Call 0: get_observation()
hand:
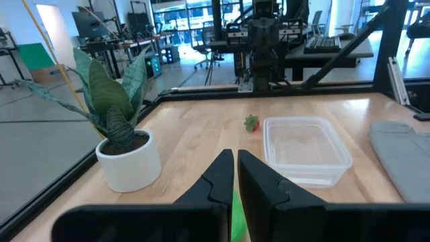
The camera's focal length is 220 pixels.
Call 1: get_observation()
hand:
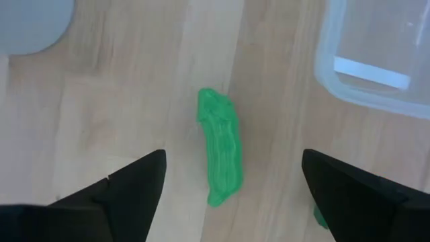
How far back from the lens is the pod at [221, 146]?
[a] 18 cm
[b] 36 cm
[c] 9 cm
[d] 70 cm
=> a
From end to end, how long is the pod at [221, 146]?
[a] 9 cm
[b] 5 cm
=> a
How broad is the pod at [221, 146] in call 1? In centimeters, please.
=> 3 cm
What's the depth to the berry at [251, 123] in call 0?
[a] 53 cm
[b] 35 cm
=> a
